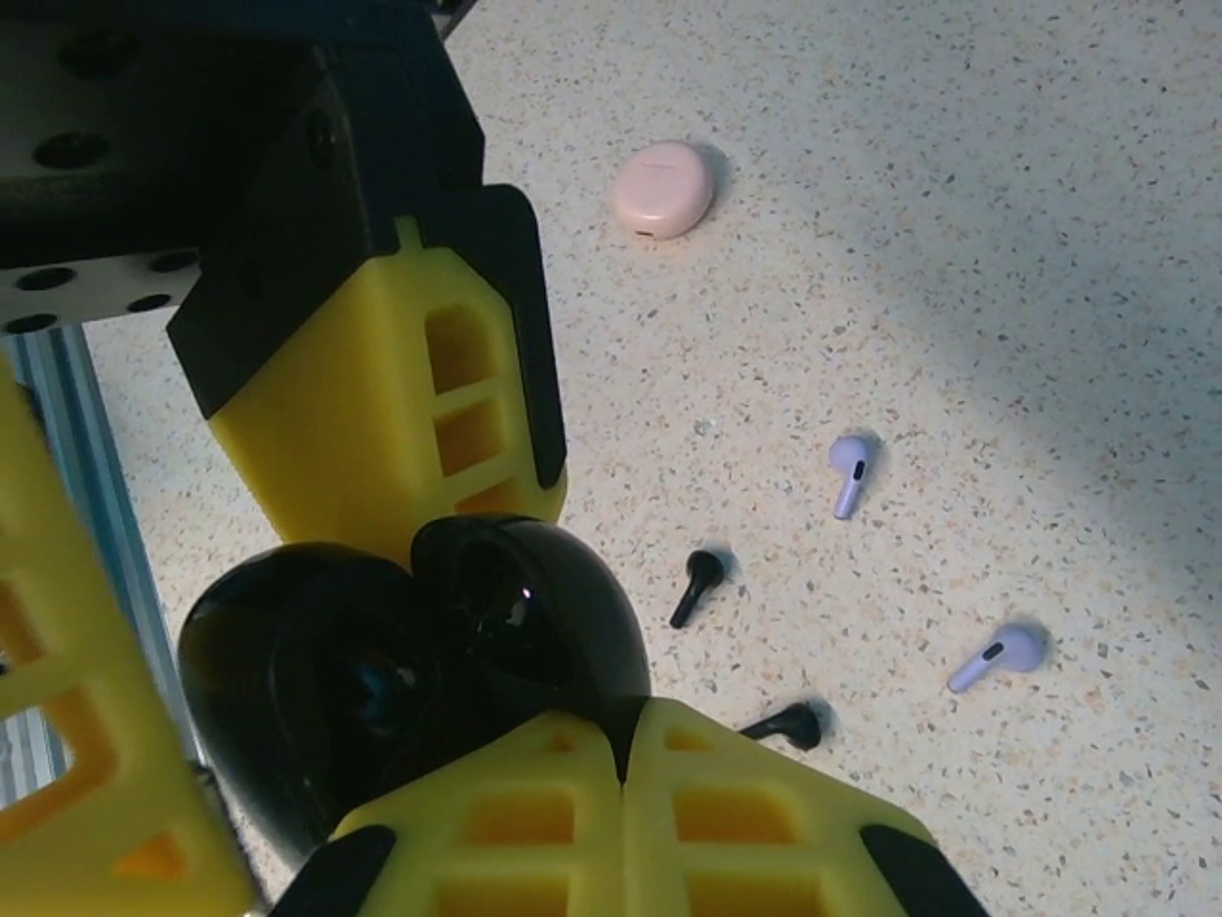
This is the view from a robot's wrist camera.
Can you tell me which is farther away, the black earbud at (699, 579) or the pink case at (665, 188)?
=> pink case
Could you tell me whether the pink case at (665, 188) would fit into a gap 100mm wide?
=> yep
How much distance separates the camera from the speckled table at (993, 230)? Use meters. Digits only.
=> 0.31
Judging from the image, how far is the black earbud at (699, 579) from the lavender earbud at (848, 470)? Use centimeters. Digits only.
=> 7
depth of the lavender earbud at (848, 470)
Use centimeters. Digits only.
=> 29
